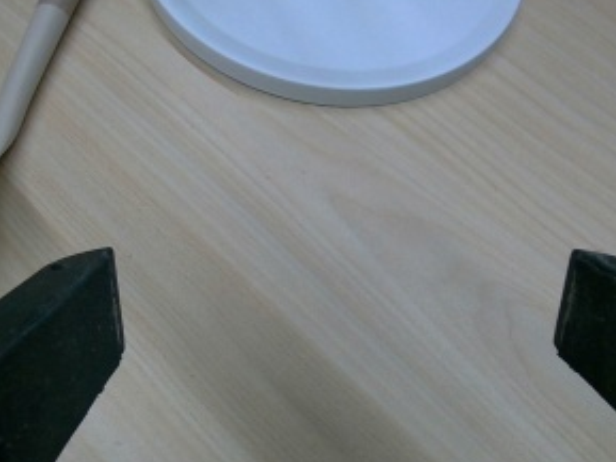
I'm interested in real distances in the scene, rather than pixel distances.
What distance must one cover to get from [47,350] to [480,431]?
16.2 centimetres

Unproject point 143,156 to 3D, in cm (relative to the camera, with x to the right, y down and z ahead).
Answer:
(-7.2, -3.3, 20.2)

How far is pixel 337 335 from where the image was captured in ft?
0.601

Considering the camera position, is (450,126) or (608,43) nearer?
(450,126)

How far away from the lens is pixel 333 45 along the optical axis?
0.222m

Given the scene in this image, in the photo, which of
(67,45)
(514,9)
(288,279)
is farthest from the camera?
(514,9)

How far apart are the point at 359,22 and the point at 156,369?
184 mm

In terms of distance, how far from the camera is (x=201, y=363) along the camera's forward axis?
0.570 feet

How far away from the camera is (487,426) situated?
177 millimetres

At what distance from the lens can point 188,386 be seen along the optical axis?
170 millimetres

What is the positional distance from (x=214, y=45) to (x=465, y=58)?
120 mm

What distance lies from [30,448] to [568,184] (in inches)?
9.11

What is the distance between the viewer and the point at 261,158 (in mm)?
208

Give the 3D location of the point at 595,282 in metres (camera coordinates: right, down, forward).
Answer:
(0.053, 0.009, 0.086)

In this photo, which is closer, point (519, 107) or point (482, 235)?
point (482, 235)

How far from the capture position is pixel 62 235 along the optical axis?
0.186 meters

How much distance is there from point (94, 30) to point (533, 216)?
0.743ft

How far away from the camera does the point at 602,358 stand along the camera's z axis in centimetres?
8.5

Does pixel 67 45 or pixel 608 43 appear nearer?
pixel 67 45

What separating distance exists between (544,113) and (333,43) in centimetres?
11.1

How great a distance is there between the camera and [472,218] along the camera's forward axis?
0.683ft

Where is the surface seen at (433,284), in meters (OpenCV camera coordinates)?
(0.053, 0.022, 0.195)

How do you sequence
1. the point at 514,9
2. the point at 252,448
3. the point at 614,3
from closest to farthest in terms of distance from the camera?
the point at 252,448, the point at 514,9, the point at 614,3
